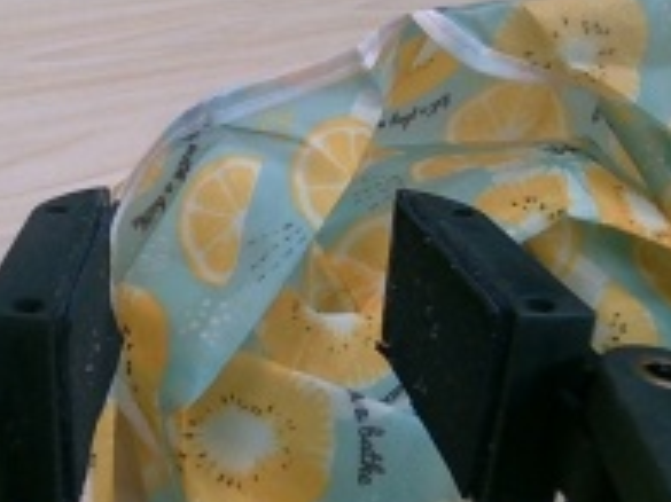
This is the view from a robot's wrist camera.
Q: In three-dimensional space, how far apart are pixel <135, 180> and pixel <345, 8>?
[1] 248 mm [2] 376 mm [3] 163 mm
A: [1] 248 mm
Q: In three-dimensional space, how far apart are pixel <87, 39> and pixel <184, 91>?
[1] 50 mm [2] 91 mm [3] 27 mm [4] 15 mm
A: [1] 50 mm
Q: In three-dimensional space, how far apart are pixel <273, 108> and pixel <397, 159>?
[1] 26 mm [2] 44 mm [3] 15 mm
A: [2] 44 mm
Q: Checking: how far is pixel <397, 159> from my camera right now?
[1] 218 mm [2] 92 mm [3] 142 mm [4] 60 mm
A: [1] 218 mm
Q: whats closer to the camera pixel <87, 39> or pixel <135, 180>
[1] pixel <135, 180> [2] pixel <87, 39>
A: [1] pixel <135, 180>
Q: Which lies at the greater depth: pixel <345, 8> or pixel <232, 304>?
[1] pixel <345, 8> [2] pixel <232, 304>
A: [1] pixel <345, 8>
